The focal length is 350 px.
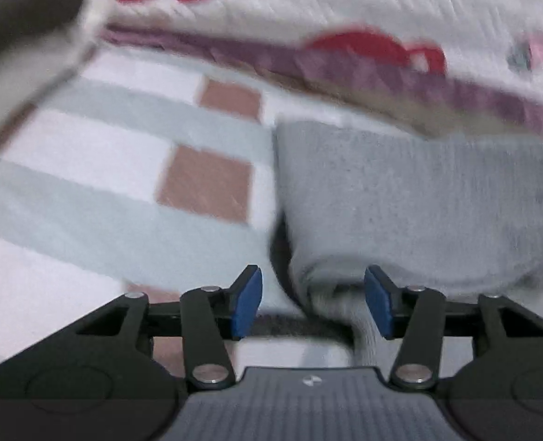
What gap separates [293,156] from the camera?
0.275 metres

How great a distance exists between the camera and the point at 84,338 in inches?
2.71

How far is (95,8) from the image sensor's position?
10.71 inches

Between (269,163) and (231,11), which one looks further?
(231,11)

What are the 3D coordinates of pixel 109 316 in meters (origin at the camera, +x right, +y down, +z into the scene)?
(-0.046, 0.027, 0.087)

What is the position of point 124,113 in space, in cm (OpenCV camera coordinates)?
(-13.3, -9.1, 27.7)

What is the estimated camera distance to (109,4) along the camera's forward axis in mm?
294

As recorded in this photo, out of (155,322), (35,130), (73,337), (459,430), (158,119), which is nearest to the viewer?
(459,430)

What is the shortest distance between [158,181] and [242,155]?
0.272 feet

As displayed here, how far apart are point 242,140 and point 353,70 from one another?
200 mm

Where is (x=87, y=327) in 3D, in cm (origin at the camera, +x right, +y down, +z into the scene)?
(-4.9, 2.9, 7.9)

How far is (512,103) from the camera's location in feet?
1.302

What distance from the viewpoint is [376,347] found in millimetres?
188

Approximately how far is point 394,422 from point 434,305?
0.047 m

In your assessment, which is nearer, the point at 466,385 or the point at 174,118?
the point at 466,385

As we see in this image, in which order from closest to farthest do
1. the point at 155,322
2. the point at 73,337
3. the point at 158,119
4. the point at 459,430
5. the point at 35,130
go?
the point at 459,430 < the point at 73,337 < the point at 155,322 < the point at 35,130 < the point at 158,119

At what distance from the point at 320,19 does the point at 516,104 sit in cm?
31.8

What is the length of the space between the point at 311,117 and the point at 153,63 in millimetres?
193

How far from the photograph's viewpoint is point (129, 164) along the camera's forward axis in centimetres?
24.2

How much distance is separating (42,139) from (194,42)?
0.795 feet

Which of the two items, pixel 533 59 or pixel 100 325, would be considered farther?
pixel 533 59

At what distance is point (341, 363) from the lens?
19.2cm

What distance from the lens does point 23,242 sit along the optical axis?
0.560 feet
